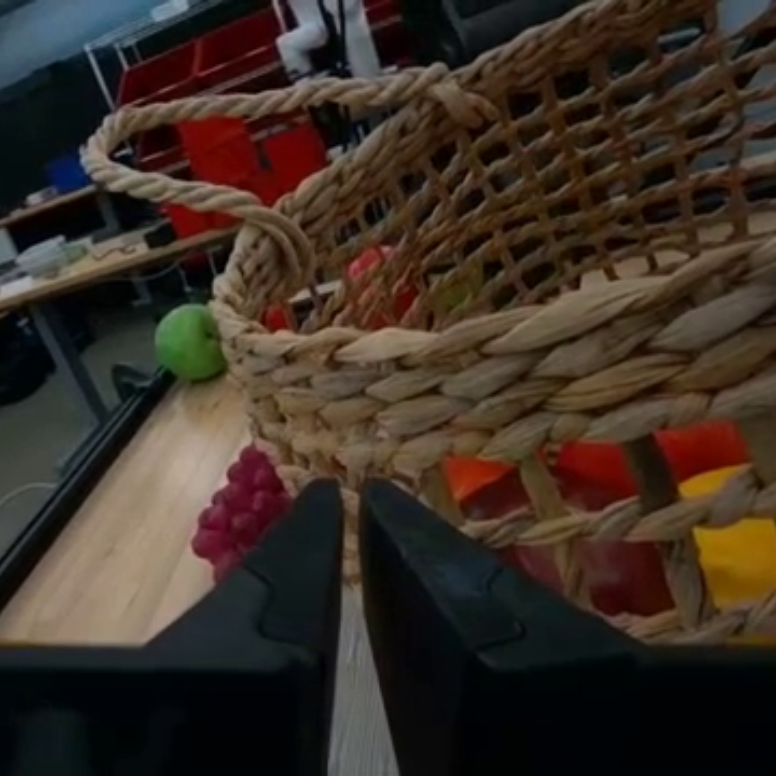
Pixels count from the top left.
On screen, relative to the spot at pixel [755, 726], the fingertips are higher.
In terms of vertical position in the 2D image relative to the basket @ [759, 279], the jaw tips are further down.
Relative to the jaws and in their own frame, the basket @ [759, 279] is 64 mm right, 35 mm up and 15 mm forward.
